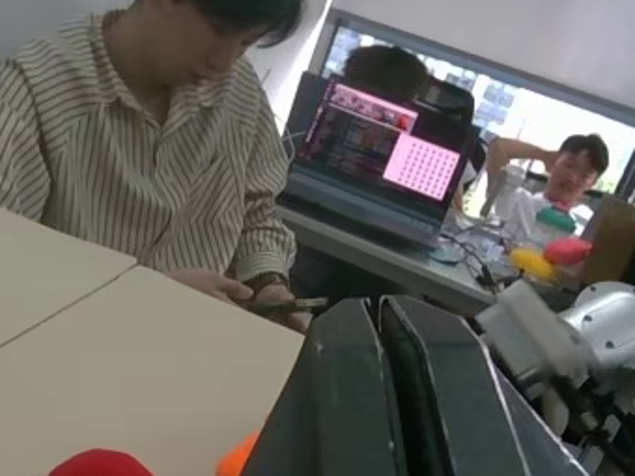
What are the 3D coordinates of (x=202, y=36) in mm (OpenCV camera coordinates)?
(-144, -249, 919)

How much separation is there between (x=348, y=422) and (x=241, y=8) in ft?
2.885

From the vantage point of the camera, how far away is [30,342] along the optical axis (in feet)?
1.713

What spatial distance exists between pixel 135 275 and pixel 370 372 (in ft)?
2.239

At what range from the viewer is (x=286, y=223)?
4.289ft

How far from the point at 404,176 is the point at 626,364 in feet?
3.761

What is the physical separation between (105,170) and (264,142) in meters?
0.281

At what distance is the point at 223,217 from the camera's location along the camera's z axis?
1063 millimetres

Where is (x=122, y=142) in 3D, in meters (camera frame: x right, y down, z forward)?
(-0.258, -0.124, 0.963)

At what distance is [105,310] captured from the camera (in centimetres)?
61.8

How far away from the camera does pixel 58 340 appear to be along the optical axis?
53.9 cm

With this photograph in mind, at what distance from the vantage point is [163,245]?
1.009 m

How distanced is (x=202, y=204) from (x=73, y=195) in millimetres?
178

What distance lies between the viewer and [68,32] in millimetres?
963

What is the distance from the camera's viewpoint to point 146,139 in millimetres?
976

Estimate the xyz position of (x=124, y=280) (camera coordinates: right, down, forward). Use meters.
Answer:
(-0.187, 0.042, 0.701)

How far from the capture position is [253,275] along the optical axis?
109.2 centimetres
